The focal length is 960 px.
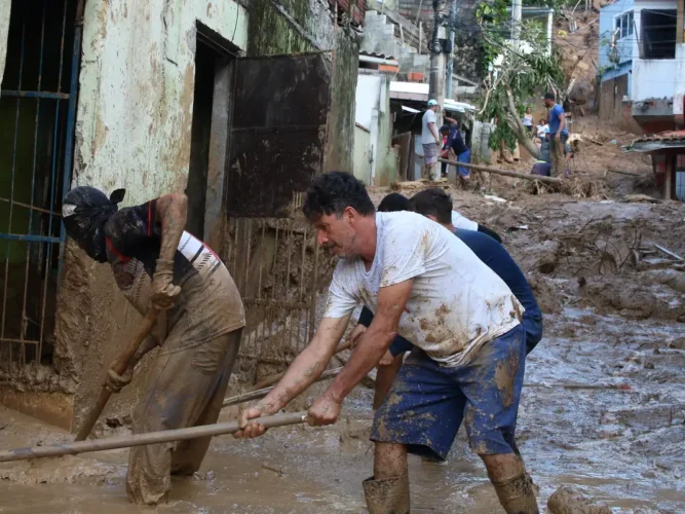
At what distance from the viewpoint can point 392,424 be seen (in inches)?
157

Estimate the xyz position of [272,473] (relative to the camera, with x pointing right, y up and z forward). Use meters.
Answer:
(-0.39, -1.20, 5.34)

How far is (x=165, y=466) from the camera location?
4458 mm

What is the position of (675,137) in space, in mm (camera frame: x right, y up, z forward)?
(7916, 2853, 23473)

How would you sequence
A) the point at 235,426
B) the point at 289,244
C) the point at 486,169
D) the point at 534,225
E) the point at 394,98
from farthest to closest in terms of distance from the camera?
the point at 394,98
the point at 486,169
the point at 534,225
the point at 289,244
the point at 235,426

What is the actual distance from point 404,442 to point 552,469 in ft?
6.67

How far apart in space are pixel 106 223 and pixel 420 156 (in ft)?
64.5

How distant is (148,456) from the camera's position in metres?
4.42

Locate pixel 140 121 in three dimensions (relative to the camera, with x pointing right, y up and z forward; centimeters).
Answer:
(-133, 89, 627)

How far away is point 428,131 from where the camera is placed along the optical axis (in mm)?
18665

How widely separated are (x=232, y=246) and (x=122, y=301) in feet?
6.65

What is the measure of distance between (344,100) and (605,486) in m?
6.44

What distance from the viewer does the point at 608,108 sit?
32.7 meters

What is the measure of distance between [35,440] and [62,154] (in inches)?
83.4

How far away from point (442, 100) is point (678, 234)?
6461 mm

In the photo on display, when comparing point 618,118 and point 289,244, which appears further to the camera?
point 618,118

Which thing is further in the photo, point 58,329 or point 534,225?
point 534,225

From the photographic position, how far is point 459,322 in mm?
3818

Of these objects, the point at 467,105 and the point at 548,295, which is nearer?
the point at 548,295

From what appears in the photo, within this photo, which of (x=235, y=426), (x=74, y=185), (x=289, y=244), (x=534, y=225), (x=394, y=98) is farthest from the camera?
(x=394, y=98)

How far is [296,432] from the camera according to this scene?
20.8 feet

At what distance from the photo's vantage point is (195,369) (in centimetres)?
456

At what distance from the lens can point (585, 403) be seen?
24.3 feet
